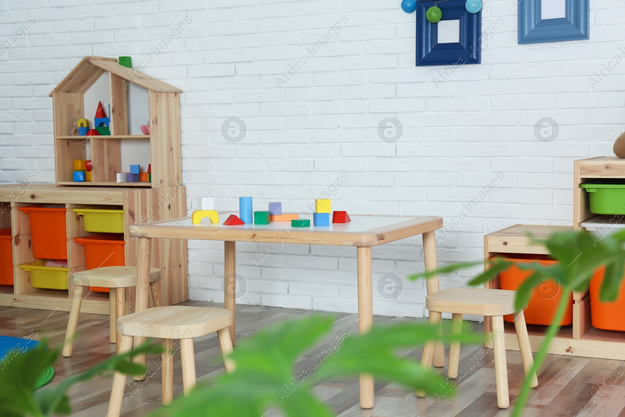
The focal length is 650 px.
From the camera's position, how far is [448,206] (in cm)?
327

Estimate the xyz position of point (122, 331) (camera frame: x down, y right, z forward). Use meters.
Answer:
(0.37, -0.57, 1.96)

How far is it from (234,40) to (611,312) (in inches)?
95.7

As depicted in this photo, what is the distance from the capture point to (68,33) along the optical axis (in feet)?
13.7

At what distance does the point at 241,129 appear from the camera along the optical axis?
3.72m

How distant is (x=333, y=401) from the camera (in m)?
2.20

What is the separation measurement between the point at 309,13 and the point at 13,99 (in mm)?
2199

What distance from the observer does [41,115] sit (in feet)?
14.0

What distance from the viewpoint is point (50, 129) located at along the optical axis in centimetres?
427

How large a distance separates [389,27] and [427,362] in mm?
1831

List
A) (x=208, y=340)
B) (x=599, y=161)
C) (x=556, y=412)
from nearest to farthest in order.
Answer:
(x=556, y=412) < (x=599, y=161) < (x=208, y=340)

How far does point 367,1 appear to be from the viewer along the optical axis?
3.35 m

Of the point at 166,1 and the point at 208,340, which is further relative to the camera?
the point at 166,1

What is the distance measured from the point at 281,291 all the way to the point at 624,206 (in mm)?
1886

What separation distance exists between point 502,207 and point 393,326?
9.88 feet

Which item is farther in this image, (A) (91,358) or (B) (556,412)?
(A) (91,358)

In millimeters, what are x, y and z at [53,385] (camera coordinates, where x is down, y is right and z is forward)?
(645, -942, 2350)

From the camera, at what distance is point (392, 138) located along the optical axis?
336cm

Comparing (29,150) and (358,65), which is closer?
(358,65)

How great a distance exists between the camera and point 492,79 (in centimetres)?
312

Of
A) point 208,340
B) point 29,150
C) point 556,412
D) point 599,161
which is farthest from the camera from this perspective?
point 29,150

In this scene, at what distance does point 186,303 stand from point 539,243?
3641 mm

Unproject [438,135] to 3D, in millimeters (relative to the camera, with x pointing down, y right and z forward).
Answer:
(-371, 636, 3260)
